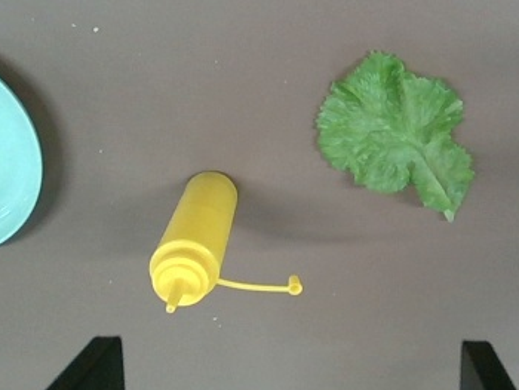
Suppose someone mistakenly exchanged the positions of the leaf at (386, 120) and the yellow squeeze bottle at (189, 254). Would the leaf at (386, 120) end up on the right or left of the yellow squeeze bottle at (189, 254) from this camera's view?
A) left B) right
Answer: A
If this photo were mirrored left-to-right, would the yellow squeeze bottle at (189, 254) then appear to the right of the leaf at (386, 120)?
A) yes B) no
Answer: A
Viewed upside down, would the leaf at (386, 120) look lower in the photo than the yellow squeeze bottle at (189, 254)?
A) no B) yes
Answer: B
